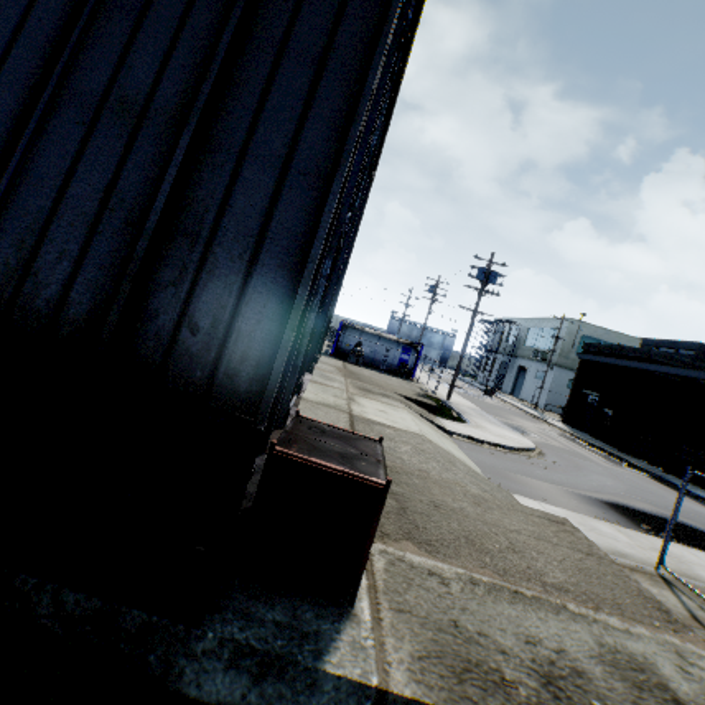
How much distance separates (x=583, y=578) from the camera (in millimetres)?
7908

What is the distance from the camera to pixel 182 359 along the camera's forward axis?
4.39 m

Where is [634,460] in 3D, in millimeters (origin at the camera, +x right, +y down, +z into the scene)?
(16981, 6386, 33218)

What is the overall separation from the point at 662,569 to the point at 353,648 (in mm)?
9835

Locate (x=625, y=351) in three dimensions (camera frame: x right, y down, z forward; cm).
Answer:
(1977, -20, 3949)

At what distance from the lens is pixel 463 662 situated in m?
4.80

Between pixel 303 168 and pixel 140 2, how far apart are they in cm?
238

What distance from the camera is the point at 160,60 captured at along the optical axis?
4.78 meters

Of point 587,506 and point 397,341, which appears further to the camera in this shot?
point 397,341

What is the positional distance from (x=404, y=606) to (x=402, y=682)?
116 cm

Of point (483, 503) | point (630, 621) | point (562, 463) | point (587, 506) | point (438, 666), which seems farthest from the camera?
point (562, 463)

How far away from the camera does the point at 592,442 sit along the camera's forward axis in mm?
36550

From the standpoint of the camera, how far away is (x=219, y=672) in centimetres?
408

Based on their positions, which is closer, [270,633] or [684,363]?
[270,633]

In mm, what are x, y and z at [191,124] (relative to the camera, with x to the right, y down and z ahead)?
(-1460, -2075, 4585)

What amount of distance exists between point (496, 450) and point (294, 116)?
19.0 metres

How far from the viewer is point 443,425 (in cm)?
2238

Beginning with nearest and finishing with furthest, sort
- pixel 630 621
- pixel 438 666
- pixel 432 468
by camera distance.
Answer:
pixel 438 666 < pixel 630 621 < pixel 432 468

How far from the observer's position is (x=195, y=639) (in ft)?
13.3

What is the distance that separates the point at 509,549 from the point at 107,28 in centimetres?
832

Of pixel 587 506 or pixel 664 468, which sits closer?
pixel 587 506

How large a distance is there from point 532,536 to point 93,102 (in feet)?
29.0

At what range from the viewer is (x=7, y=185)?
176 inches
